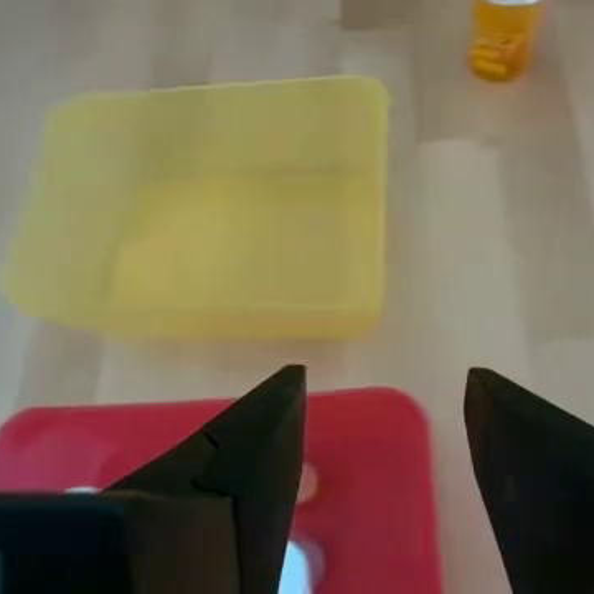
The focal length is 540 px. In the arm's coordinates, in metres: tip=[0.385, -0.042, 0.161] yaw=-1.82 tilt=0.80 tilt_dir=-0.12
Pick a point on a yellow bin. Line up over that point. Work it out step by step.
Yellow bin: pixel (203, 215)
Where the gripper would land: (402, 469)
Gap right in the picture ≈ -0.116 m
Gap up in the picture ≈ 0.159 m
Picture right, in the arm's axes = (cos(yaw), sin(yaw)) = (cos(-1.82), sin(-1.82)) = (-0.247, -0.969)
Picture up, in the arm's axes = (-sin(yaw), cos(yaw)) = (0.969, -0.247)
Move = gap right * picture right + gap up * picture up = -0.116 * (-0.247, -0.969) + 0.159 * (0.969, -0.247) = (0.183, 0.073) m
Target = tip + move = (0.385, -0.042) + (0.183, 0.073) = (0.568, 0.031) m
Distance to move = sqrt(0.183^2 + 0.073^2) = 0.197 m
Already lined up (within 0.02 m)? 0.197 >= 0.02, so no
